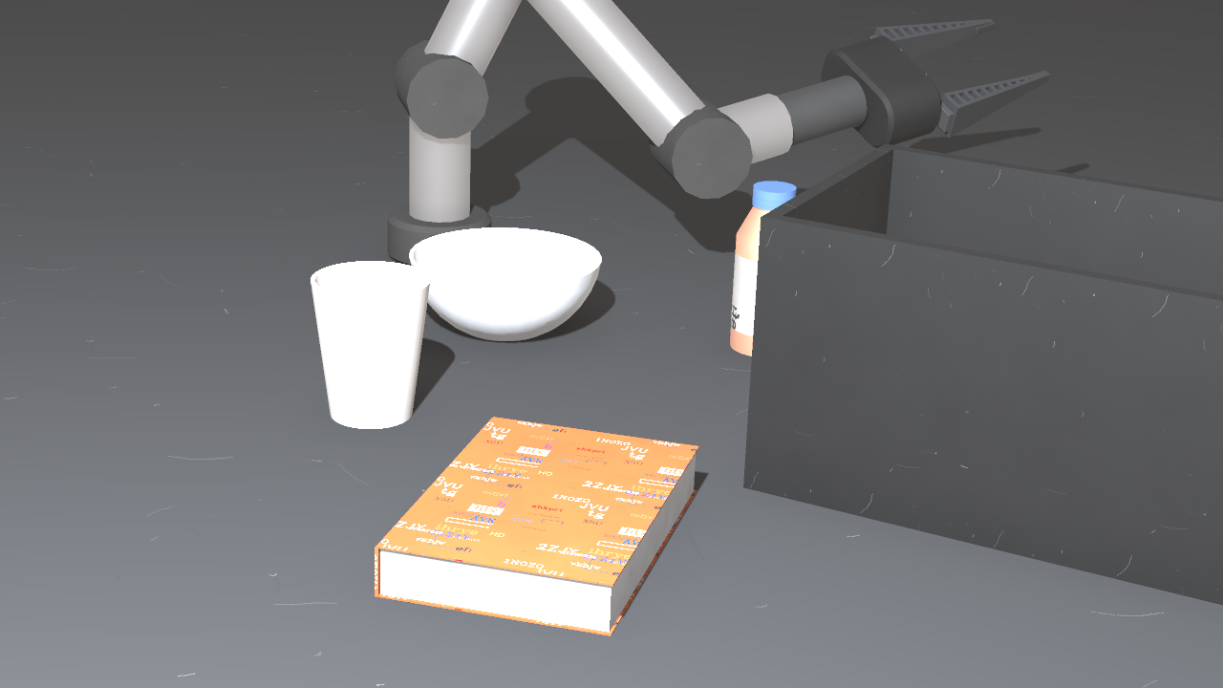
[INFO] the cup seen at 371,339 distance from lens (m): 1.26
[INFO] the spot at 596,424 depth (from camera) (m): 1.31
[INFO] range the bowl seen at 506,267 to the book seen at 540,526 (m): 0.45
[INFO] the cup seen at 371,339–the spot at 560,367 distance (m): 0.18
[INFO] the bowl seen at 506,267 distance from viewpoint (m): 1.52
